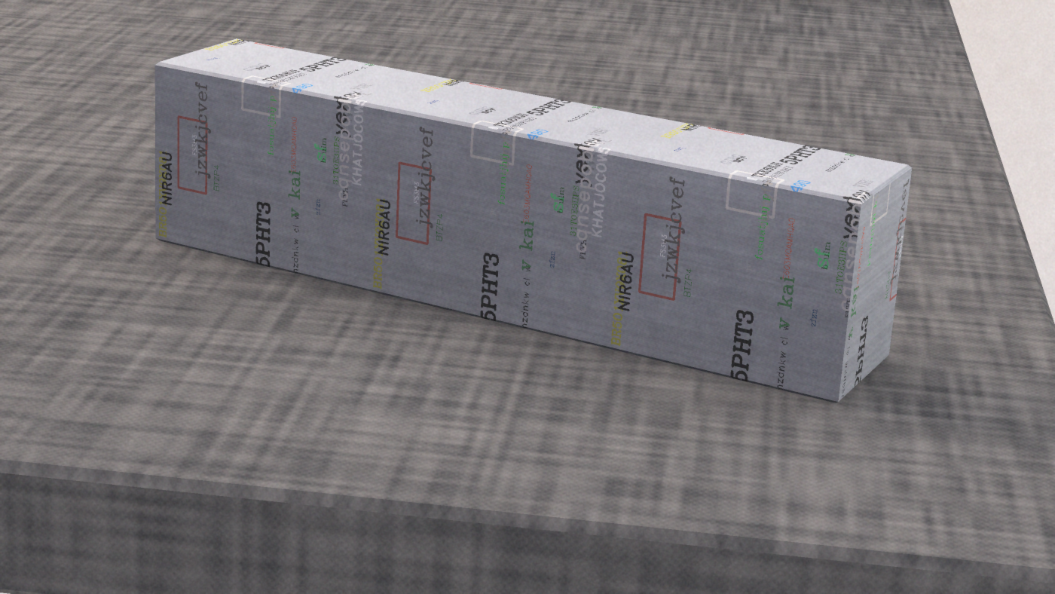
<question>how about the box at [536, 212], is it farther than 100 cm from the camera
(yes/no)</question>
<answer>no</answer>
<question>how about pixel [44, 151], is it farther than 30 cm from the camera
(yes/no)</question>
<answer>yes</answer>
<question>how about pixel [729, 421], is it farther than 84 cm from the camera
(yes/no)</question>
<answer>no</answer>
<question>how about pixel [610, 246], is it farther than 24 cm from the camera
(yes/no)</question>
<answer>yes</answer>
